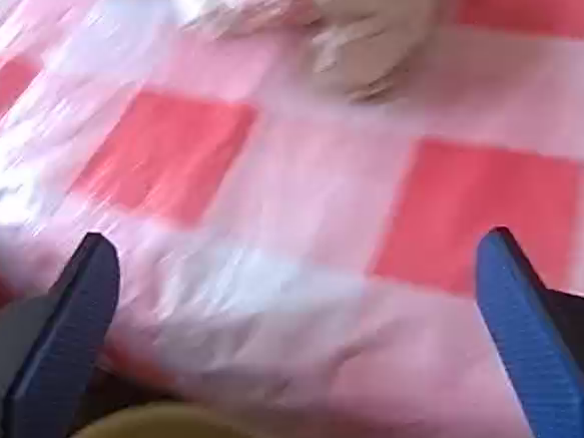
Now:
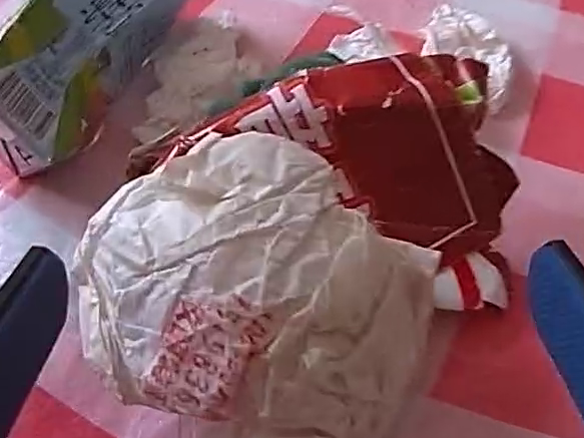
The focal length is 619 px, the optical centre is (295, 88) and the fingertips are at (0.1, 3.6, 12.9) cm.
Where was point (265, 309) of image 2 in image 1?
out of view
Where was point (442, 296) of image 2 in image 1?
out of view
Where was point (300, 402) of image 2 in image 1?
out of view
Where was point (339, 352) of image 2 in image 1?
out of view
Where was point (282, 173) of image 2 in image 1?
out of view
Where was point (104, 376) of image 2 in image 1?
[204, 25]
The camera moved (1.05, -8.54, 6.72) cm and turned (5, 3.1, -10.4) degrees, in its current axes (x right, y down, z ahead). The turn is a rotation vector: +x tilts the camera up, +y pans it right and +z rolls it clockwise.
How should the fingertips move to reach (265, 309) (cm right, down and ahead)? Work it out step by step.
In image 1: out of view, so can't triangulate
Depth ≈ 13.6 cm
Right of the camera ≈ -0.7 cm
Down from the camera ≈ 5.1 cm
From the fingertips = (right, down, depth) − fingertips = (-0.7, 5.1, 13.6) − (0.1, 3.6, 12.9) = (-0.8, 1.5, 0.7) cm
Between the fingers? maybe
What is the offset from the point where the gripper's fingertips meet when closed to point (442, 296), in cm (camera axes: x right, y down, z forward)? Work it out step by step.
In image 1: out of view, so can't triangulate
Depth ≈ 17.7 cm
Right of the camera ≈ 4.5 cm
Down from the camera ≈ 6.3 cm
From the fingertips = (right, down, depth) − fingertips = (4.5, 6.3, 17.7) − (0.1, 3.6, 12.9) = (4.4, 2.7, 4.8) cm
Between the fingers? no
